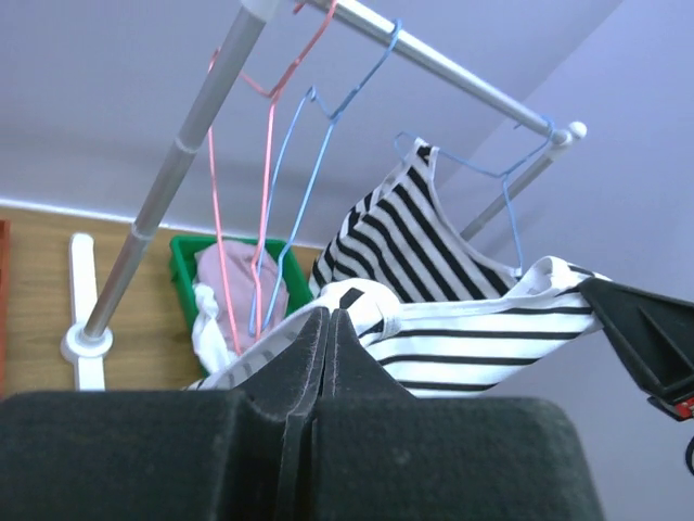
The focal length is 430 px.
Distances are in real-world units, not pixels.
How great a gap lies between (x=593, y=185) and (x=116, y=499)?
2.897 ft

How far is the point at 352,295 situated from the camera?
6.39 inches

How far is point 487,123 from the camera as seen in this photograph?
91.4cm

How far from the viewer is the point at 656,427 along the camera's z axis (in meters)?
0.66

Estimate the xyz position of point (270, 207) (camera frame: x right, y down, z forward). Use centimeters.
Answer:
(-16.6, -12.1, 88.8)

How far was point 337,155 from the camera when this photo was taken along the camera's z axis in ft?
2.75

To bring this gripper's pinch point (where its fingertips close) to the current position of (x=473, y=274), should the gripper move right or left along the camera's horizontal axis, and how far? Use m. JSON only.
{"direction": "right", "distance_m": 0.202}

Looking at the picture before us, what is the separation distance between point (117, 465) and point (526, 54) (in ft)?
3.03

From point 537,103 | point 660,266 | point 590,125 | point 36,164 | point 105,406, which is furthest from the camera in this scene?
point 537,103

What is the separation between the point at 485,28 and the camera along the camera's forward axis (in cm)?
70.4

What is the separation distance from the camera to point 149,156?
26.98 inches

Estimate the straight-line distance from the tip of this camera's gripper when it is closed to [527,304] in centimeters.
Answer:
17.6

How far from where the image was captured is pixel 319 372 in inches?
3.55

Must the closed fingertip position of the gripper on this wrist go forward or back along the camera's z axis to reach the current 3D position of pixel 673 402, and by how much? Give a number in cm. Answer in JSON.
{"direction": "forward", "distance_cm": 9.8}

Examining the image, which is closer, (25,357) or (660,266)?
(25,357)

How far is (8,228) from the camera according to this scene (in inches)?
23.15

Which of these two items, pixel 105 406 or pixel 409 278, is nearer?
pixel 105 406

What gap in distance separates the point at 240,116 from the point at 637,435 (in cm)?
82.6

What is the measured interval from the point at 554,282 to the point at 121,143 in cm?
64.1

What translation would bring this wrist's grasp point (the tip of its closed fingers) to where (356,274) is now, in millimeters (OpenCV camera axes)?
(19, -2, 695)

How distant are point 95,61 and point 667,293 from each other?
0.90 meters

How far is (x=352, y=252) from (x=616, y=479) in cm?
59.4

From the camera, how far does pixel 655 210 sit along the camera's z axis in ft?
2.25

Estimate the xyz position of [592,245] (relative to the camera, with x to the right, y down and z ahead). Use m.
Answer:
(0.438, -0.036, 0.760)

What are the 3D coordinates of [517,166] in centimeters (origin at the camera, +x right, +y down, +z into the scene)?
(33.3, -19.6, 83.8)

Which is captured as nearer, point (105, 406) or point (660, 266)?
point (105, 406)

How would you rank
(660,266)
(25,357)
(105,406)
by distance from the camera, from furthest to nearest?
(660,266), (25,357), (105,406)
